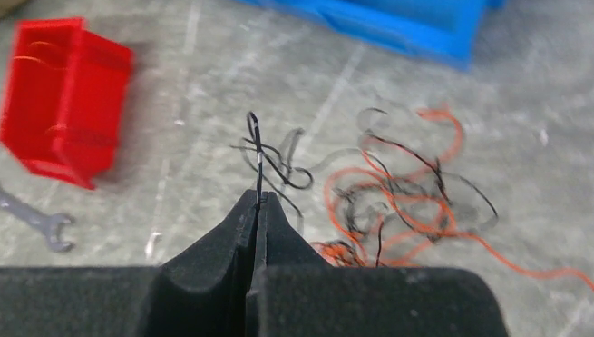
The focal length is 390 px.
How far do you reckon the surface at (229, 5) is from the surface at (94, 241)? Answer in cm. Around 31.5 centimetres.
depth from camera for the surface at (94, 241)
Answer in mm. Roughly 460 millimetres.
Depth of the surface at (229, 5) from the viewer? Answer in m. I'd say 0.404 metres.
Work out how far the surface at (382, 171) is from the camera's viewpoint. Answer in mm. It's about 327 millimetres away.
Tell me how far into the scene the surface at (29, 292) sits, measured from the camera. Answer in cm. 3.1 centimetres from the camera.
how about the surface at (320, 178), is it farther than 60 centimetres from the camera nope
